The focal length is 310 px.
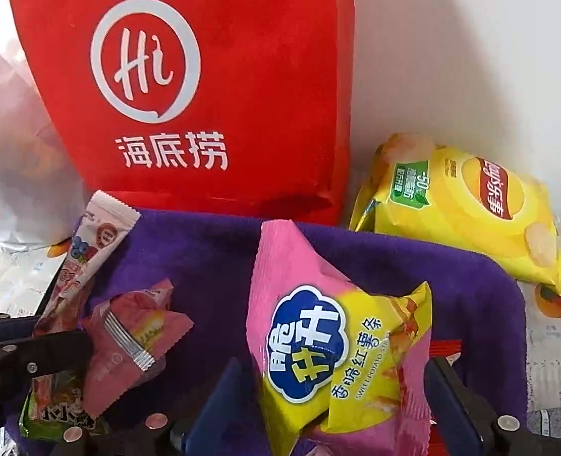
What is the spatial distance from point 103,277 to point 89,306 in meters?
0.029

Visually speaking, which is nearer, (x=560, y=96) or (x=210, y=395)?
(x=210, y=395)

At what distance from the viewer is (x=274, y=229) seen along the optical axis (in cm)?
13.5

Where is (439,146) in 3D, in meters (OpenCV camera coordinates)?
(0.131, -0.075, 0.236)

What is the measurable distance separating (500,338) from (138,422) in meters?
0.233

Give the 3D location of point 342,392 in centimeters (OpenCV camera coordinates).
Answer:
(1.8, 5.1, 8.7)

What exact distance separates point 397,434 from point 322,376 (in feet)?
0.128

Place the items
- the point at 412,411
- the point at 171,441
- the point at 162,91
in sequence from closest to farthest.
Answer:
the point at 171,441 < the point at 412,411 < the point at 162,91

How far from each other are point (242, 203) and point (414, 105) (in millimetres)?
171

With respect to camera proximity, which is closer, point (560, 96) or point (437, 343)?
point (437, 343)

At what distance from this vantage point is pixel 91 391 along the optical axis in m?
0.125

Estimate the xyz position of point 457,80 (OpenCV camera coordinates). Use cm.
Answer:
(14.2, -13.3, 21.3)

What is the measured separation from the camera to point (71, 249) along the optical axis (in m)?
0.132

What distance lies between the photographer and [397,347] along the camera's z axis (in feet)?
0.311

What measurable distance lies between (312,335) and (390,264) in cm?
11.7

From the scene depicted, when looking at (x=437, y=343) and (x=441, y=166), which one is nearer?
(x=437, y=343)

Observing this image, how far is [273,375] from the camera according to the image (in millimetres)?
96

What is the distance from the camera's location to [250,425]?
151mm

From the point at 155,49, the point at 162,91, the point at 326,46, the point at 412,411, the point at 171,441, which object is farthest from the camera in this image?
the point at 162,91

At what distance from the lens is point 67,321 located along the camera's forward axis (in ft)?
0.407

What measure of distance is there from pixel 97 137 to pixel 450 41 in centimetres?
28.0

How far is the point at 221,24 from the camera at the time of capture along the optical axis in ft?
0.408

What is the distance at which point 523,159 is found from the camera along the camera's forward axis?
0.769ft
